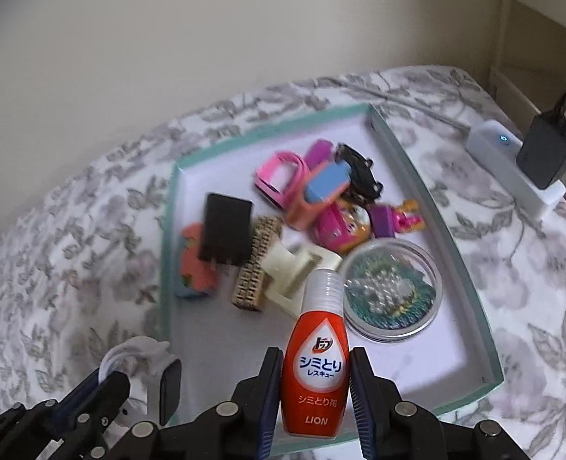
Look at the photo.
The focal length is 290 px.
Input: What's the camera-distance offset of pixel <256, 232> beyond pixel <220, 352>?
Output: Just about 3.1 centimeters.
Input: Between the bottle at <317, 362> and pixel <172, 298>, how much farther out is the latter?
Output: Estimated 12.7 centimeters.
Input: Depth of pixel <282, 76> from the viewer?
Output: Maybe 41.2 centimeters.
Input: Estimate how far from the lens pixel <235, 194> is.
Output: Roughly 28.5 centimeters.
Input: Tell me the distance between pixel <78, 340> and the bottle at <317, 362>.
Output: I'd say 30.7 centimeters.
